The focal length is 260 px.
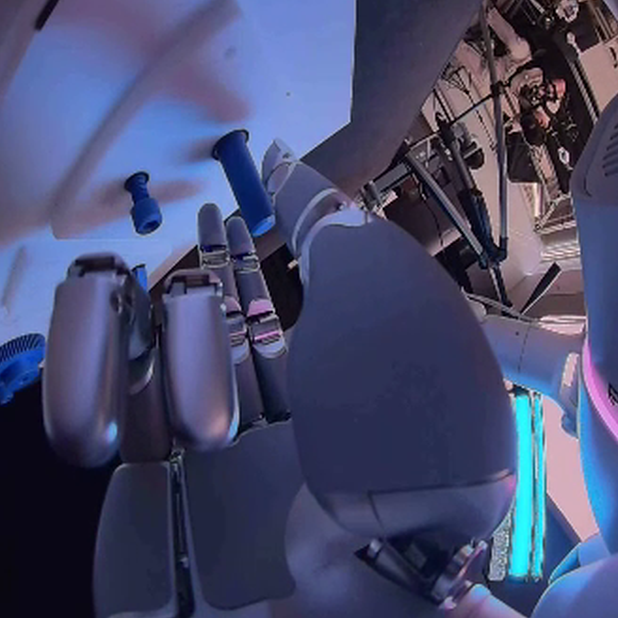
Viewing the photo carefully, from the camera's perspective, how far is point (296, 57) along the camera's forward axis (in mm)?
97

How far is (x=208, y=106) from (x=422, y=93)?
0.279m

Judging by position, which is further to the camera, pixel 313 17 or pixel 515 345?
pixel 515 345

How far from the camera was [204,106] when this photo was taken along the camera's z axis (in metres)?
0.088

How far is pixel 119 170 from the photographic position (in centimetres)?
8.4

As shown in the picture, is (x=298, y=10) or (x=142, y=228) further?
(x=142, y=228)

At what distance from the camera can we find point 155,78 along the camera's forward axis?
6.2 cm

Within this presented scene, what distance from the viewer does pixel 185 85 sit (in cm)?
7.3

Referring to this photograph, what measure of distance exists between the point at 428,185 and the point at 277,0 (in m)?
0.606

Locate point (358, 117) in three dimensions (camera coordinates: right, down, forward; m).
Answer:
(0.049, -0.148, 0.214)

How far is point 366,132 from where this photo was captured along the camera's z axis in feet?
0.870

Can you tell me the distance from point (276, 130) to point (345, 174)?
0.876 ft

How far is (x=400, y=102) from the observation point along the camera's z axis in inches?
9.31

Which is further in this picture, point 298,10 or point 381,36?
point 381,36

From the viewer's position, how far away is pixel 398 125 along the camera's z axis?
1.023 ft

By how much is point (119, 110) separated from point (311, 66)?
9.7cm

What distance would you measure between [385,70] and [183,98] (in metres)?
0.160

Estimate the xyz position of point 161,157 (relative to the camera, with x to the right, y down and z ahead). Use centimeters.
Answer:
(-6.9, -5.4, 9.7)

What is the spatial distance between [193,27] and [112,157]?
5.2cm

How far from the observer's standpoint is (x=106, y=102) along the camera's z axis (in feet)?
0.182

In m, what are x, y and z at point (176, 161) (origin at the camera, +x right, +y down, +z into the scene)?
(-0.066, -0.057, 0.106)

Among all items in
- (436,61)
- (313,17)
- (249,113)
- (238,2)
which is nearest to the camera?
(238,2)

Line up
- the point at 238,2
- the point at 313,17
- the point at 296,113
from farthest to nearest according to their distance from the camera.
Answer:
the point at 296,113 > the point at 313,17 > the point at 238,2
